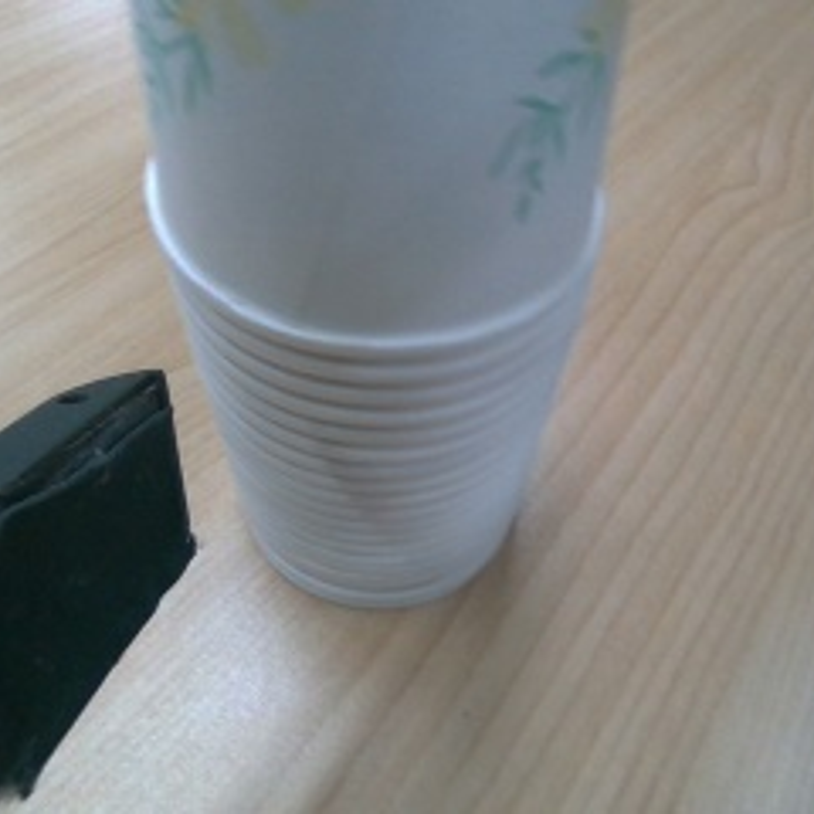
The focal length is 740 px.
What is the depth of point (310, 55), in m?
0.071
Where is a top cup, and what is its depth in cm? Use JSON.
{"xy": [381, 127], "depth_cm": 7.6}
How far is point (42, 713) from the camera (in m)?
0.065
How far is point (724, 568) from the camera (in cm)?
19.6
